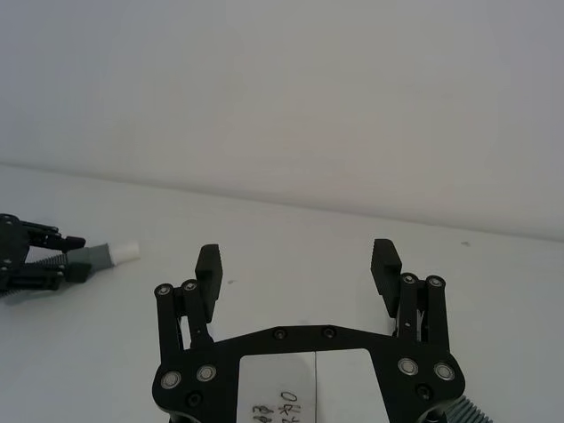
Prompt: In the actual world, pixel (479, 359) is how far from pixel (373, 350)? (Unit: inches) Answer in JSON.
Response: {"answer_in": 8.4}

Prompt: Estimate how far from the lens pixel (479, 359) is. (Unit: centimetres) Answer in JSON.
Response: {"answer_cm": 26.9}

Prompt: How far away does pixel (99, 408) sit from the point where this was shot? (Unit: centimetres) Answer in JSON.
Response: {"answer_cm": 24.6}

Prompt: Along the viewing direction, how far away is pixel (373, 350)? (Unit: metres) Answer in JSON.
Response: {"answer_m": 0.112}

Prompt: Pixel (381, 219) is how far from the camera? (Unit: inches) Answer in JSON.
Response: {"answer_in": 17.7}

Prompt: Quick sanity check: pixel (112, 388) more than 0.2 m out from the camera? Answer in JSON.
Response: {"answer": true}

